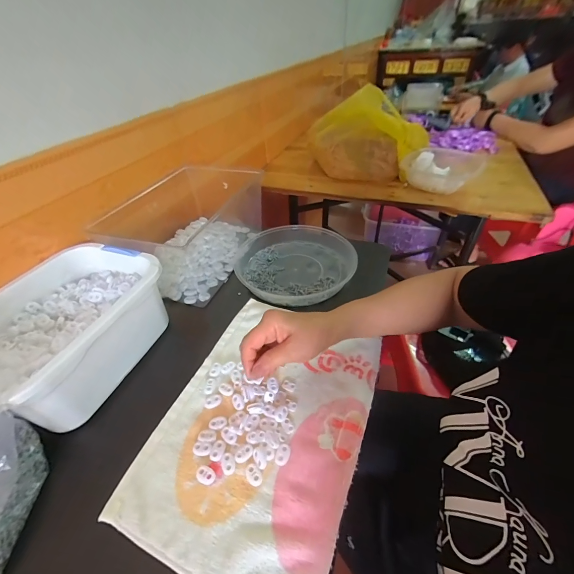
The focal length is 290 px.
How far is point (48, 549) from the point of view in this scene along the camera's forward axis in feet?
1.051

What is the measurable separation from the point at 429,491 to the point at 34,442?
0.517 metres

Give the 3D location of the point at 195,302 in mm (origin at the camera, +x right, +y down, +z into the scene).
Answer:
(-167, 28, 521)

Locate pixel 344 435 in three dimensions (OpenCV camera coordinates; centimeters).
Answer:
(6.9, 17.7, 34.1)

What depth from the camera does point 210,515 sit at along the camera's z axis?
11.38 inches

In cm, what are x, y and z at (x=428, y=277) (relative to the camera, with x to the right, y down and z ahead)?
(20.2, -1.3, 40.7)

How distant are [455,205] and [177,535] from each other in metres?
0.923

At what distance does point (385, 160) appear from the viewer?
0.903m

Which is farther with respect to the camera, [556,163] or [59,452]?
[556,163]

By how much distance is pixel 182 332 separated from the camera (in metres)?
0.497

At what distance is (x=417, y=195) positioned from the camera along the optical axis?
879 millimetres

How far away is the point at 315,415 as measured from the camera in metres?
0.359

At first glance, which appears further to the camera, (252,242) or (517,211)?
(517,211)

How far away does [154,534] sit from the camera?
0.923 feet

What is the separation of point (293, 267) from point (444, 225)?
87.5 cm

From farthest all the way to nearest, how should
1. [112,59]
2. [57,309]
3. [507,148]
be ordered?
[507,148] → [112,59] → [57,309]

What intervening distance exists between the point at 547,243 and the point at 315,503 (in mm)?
1578

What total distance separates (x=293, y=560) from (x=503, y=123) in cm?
160.9

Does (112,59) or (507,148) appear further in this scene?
(507,148)

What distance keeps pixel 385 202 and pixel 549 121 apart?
1.089 metres

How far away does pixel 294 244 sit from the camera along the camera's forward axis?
0.645 m

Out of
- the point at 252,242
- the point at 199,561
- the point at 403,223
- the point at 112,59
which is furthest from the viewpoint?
the point at 403,223

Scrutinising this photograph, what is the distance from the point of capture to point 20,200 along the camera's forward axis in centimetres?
40.6
